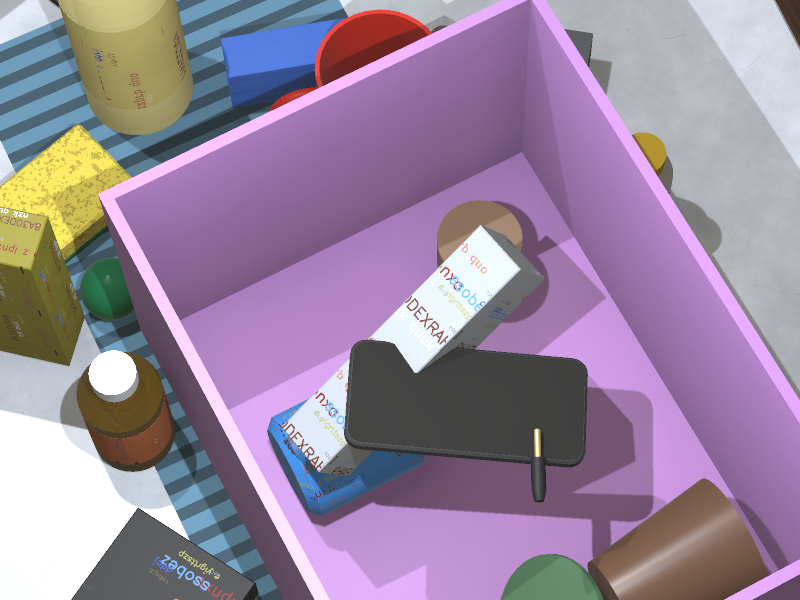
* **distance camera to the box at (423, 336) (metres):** 1.50
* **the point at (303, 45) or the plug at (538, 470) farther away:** point at (303, 45)
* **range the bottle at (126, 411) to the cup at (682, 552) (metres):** 0.36
